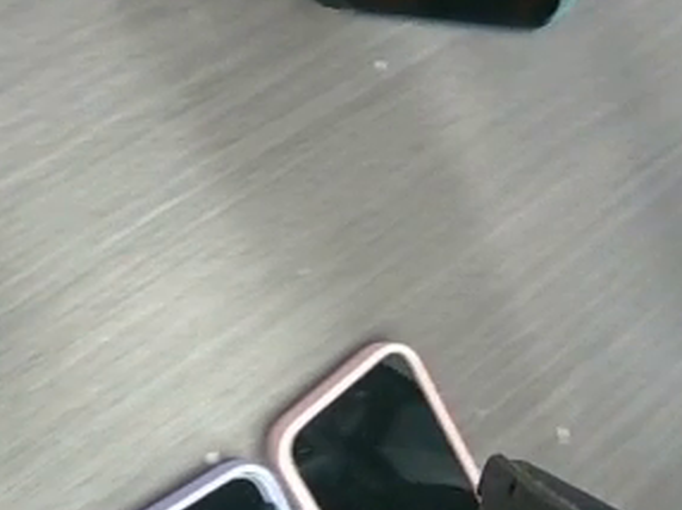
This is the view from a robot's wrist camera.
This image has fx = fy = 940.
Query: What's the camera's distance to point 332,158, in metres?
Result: 0.382
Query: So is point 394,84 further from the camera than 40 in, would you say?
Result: No
